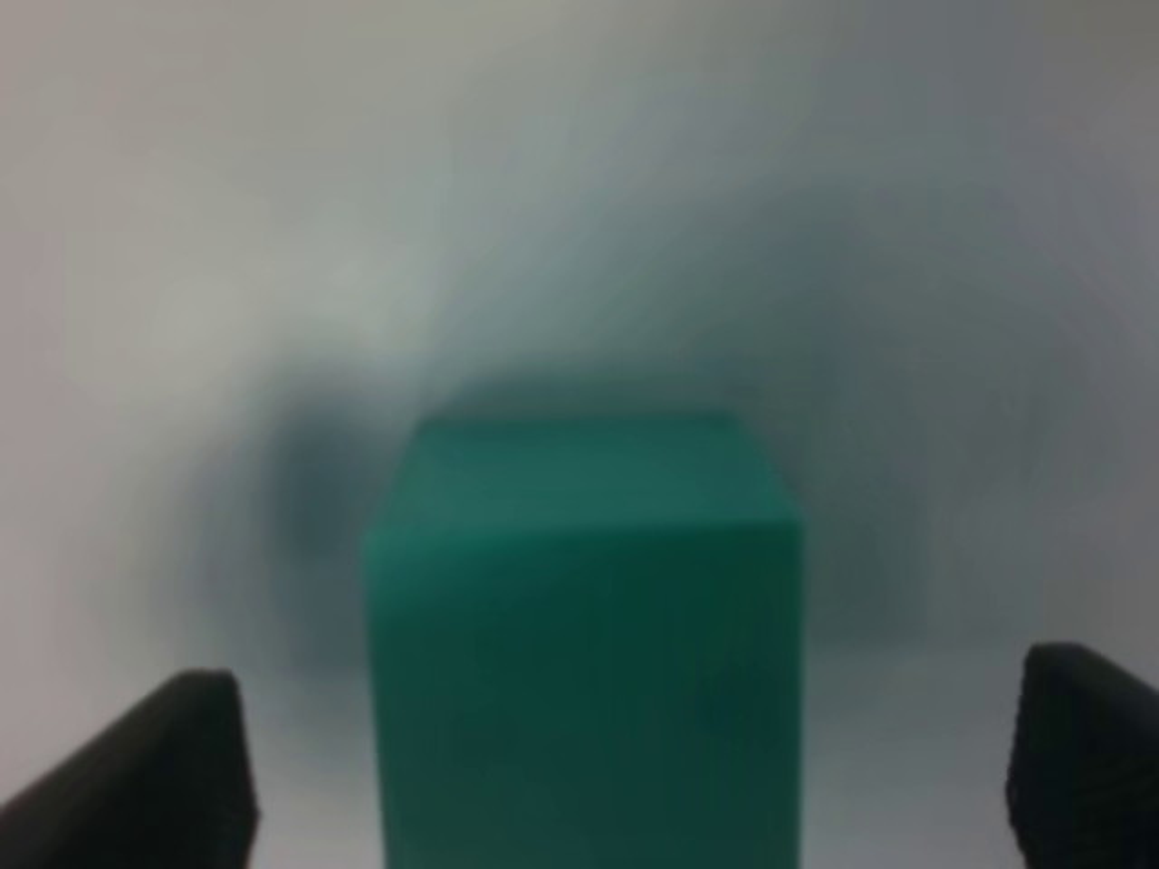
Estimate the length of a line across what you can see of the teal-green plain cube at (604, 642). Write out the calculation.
Physical size ≈ 4.0 cm
Edges: (370, 642), (799, 642)
Apparent size = 799 - 370 = 429 px
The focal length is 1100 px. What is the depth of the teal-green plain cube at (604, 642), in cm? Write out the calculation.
Depth = focal length * physical size / apparent size = 1100 * 4.0 / 429 = 10.3 cm
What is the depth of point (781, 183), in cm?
12.7
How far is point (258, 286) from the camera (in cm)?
12.7
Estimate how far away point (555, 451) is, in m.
0.125
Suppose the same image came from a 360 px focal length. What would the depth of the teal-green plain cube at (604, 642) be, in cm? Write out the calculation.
Depth = focal length * physical size / apparent size = 360 * 4.0 / 429 = 3.4 cm
